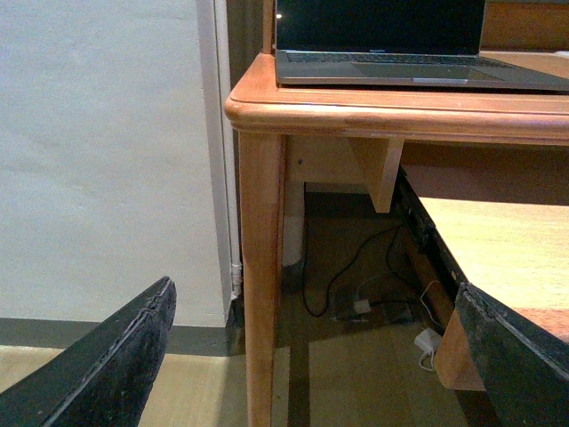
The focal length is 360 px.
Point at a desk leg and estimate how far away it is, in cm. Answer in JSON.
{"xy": [261, 151], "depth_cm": 31.4}
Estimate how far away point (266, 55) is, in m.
0.532
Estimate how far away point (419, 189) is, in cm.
33.4
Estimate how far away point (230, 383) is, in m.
0.865
